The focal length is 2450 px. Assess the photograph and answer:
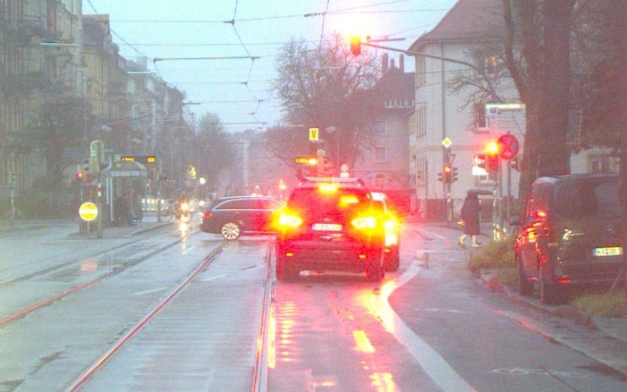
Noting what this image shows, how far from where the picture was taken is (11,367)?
2074cm

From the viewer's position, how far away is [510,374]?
20.6 meters

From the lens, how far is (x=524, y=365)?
21.6 m

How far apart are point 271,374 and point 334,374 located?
0.67 metres

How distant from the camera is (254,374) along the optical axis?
65.8 ft

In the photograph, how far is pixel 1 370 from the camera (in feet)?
68.8

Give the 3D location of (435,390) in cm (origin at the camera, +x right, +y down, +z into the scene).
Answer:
(92, 147, 1860)

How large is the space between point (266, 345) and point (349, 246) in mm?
18661

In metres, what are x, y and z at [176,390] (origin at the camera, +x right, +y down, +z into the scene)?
(-1.04, 1.47, 18.60)

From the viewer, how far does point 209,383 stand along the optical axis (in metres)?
19.3

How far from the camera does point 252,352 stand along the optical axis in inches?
895

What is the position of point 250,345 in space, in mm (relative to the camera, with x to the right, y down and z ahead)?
(-621, 1457, 24056)

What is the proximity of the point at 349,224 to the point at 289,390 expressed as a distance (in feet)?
78.8

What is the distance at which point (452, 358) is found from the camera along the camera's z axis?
22.5 meters

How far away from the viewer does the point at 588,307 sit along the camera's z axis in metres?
34.8
